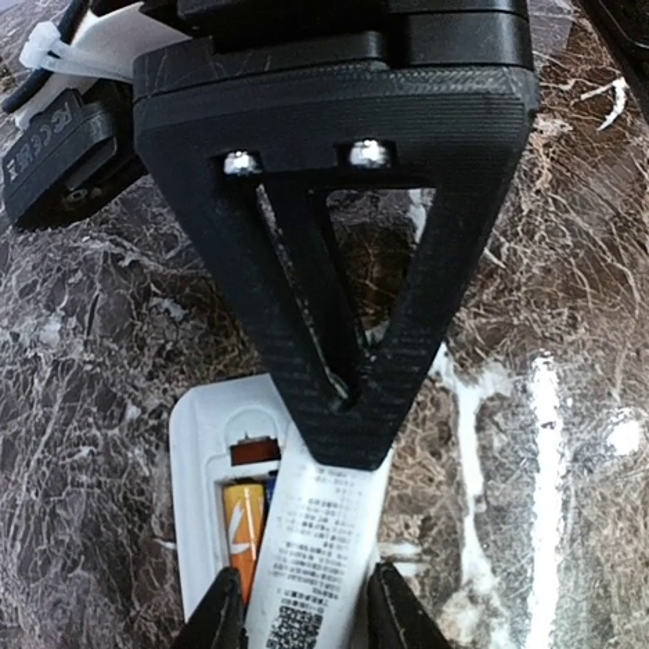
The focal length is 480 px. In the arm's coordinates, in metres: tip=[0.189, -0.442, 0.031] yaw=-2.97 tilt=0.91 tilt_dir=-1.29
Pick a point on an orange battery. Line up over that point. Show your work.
Orange battery: pixel (242, 498)
Spot straight below the gripper: (308, 585)
Error right in the image ≈ -0.015 m
Error up in the image ≈ 0.020 m
Image right, in the arm's axes = (cos(yaw), sin(yaw)) = (cos(-2.97), sin(-2.97)) = (-0.985, -0.171)
Image up, in the arm's axes = (-sin(yaw), cos(yaw)) = (0.171, -0.985)
Move = error right × image right + error up × image up = -0.015 × (-0.985, -0.171) + 0.020 × (0.171, -0.985) = (0.018, -0.017) m
Target = tip + move = (0.189, -0.442) + (0.018, -0.017) = (0.207, -0.459) m
Length of the move = √(0.018² + (-0.017)²) = 0.025 m
Lined up before moving (within 0.02 m)? 0.025 ≥ 0.02, so no
